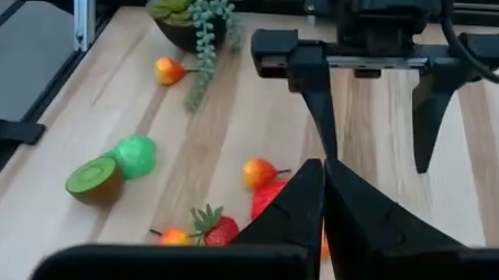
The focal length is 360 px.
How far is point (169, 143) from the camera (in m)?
0.398
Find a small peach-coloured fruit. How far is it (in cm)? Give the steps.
Position in the image: (170, 71)
Edge pixels: (157, 60), (177, 81)
Size in the image = √((177 − 157)² + (81 − 60)²) = 29 px
Actual size ≈ 3.4 cm
Depth = focal length × actual size / size in the image = 360 × 3.4 / 29 = 42.2 cm
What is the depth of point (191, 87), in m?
0.447
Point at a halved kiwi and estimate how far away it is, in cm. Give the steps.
Position in the image: (95, 182)
Edge pixels: (81, 165), (116, 200)
Size in the image = √((116 − 81)² + (200 − 165)²) = 49 px
Actual size ≈ 4.9 cm
Depth = focal length × actual size / size in the image = 360 × 4.9 / 49 = 36.0 cm
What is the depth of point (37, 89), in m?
0.453
